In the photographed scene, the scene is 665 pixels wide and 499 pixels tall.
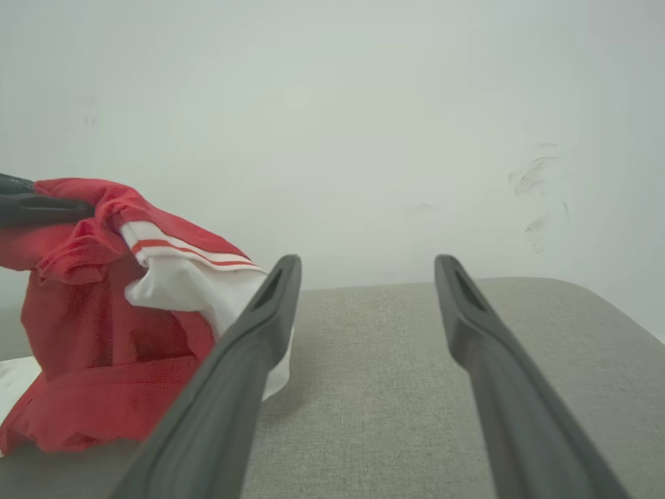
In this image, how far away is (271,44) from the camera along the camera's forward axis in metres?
0.513

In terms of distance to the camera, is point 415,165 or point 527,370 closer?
point 527,370

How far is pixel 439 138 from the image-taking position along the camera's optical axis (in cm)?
54.3

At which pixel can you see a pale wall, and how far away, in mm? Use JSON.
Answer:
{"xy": [408, 104], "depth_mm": 528}

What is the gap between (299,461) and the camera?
0.237m

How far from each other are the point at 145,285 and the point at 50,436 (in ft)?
0.394

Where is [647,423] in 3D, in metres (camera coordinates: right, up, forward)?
(0.242, -0.135, 0.230)

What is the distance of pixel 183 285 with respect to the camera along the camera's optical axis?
0.603ft

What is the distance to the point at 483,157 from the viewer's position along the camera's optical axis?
21.61 inches

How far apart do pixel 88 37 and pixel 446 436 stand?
710 millimetres

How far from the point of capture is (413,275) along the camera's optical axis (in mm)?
634

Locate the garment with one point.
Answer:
[97,333]

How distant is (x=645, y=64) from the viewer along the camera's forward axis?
47.9 cm

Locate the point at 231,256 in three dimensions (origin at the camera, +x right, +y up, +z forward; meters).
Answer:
(-0.063, -0.004, 0.219)

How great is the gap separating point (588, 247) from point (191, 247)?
695 millimetres

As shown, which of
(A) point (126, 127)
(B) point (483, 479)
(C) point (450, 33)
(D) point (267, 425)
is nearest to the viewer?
(B) point (483, 479)

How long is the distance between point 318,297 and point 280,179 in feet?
0.768

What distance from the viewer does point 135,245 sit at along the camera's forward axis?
0.574 feet

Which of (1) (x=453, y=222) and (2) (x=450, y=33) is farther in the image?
(1) (x=453, y=222)
